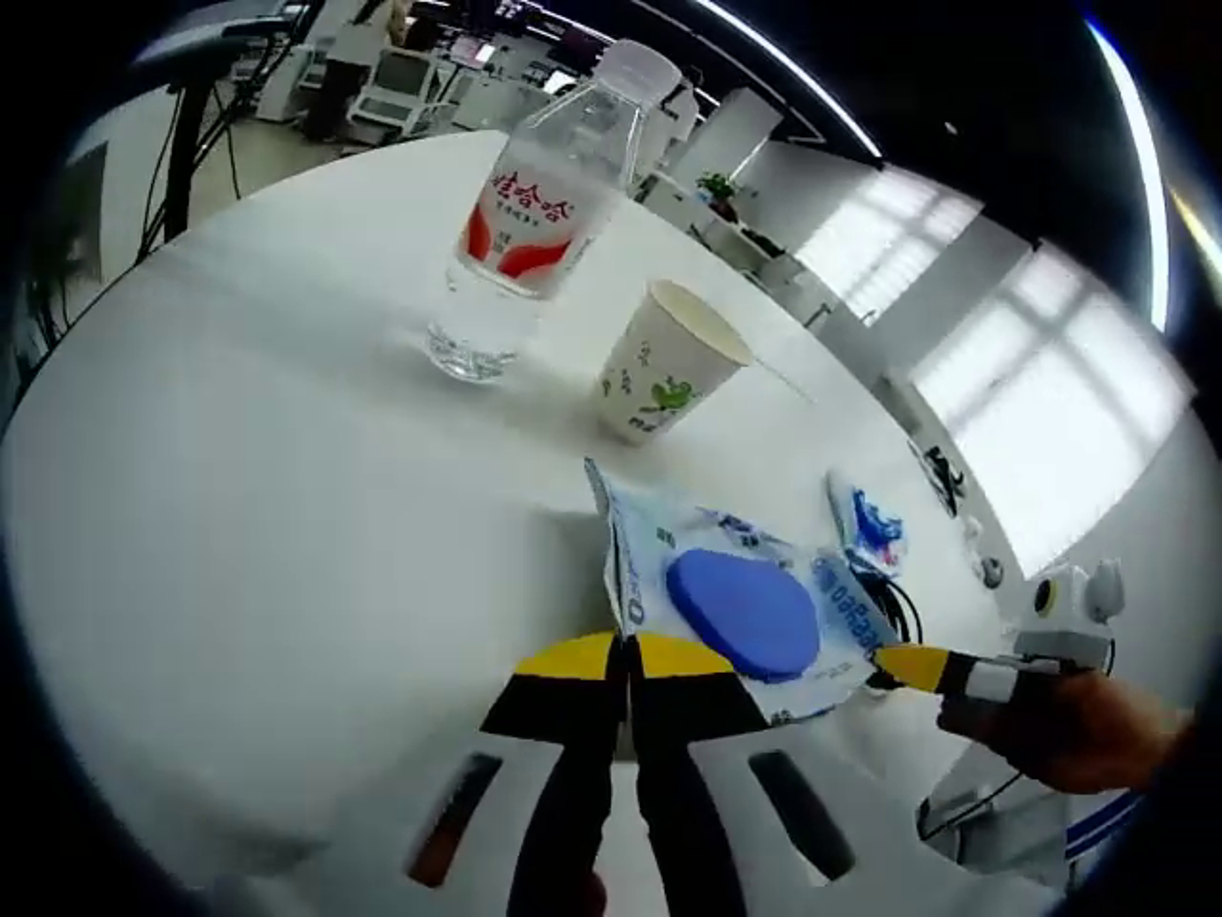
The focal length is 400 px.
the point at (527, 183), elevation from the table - 11 centimetres.
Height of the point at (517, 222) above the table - 9 centimetres.
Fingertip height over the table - 4 centimetres.
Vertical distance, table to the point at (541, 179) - 11 centimetres.
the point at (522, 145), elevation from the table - 12 centimetres.
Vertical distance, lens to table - 14 centimetres.
